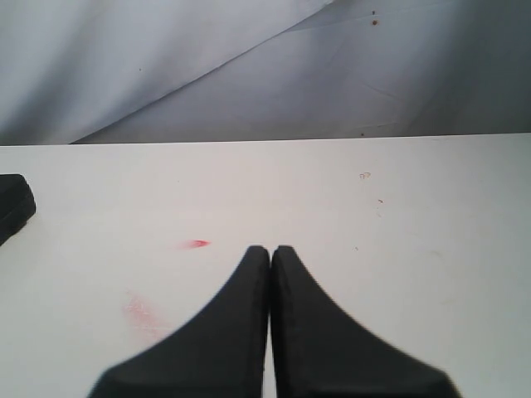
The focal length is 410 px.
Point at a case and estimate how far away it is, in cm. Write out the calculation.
Location: (12, 204)
Opposite edges: (17, 174), (17, 231)
Span in pixels = 231 − 174 = 57 px
Actual span ≈ 7.0 cm
Distance from the camera = focal length × actual span ÷ span in pixels = 410 × 7.0 ÷ 57 = 50.4 cm
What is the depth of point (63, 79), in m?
0.974
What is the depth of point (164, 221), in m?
0.502
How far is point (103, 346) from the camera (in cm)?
34.6
